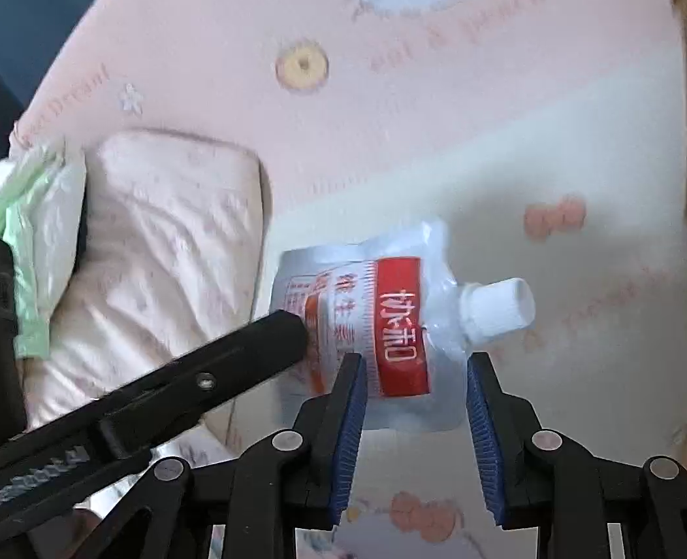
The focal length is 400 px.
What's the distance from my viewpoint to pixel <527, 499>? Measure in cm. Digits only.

6.2

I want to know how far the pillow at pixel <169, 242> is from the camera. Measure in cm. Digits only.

46.5

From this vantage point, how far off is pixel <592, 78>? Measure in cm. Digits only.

32.9

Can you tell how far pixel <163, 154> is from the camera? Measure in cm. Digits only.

49.2

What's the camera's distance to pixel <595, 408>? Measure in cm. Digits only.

21.1

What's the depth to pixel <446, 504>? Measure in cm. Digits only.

24.6

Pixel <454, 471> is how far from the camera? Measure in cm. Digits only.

25.5

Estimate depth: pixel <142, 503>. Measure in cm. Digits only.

6.3

